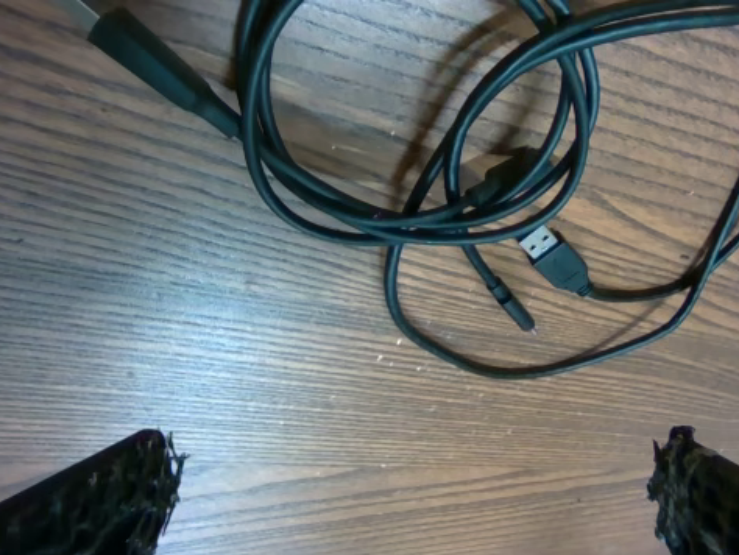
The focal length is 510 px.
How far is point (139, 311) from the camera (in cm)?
16.9
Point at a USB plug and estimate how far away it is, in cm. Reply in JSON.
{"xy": [555, 259], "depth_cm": 19.9}
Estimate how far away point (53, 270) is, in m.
0.15
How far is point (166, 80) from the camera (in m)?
0.12
